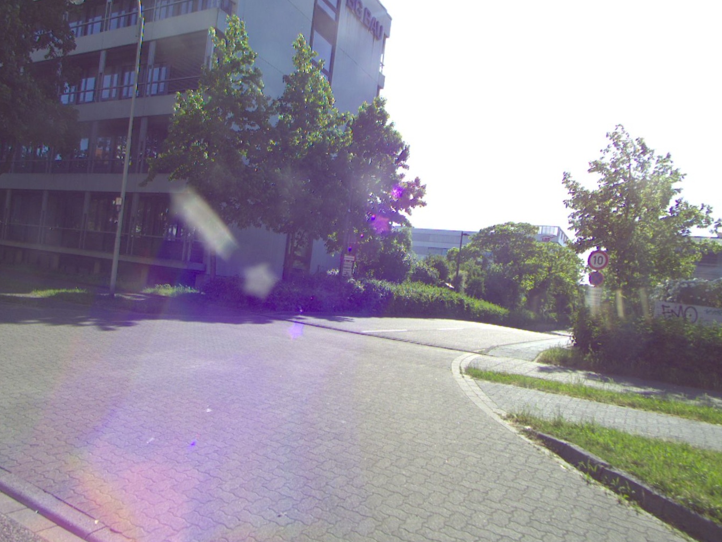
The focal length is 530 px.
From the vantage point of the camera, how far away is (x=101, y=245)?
27183mm

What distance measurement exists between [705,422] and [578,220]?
1387 centimetres

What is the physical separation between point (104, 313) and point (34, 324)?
2366 mm

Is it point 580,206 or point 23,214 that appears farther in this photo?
point 23,214

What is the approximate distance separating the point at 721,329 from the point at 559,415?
796cm

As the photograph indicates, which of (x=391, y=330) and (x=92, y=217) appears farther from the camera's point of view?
(x=92, y=217)

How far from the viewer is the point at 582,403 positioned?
7.35 m

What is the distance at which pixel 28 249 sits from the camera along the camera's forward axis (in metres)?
28.3

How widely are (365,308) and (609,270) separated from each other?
8740 millimetres

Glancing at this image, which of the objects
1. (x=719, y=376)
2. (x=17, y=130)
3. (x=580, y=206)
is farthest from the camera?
(x=580, y=206)

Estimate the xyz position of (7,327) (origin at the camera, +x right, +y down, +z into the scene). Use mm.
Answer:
(-5838, 898, 8256)

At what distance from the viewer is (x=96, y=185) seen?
25923 mm

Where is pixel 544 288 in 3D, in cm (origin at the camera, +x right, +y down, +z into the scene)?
(2335, 214, 6948)

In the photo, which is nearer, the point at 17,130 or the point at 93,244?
the point at 17,130

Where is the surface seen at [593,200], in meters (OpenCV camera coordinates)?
(7.87, -2.29, 18.73)

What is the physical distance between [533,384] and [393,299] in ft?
46.8

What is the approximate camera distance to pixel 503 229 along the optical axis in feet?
184

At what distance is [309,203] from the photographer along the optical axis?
18.5 m

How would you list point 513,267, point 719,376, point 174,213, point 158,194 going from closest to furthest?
point 719,376 → point 158,194 → point 174,213 → point 513,267

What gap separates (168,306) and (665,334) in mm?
11953

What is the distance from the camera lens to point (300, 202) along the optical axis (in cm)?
1911

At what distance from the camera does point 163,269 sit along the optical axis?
2492cm

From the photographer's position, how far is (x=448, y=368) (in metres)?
9.25
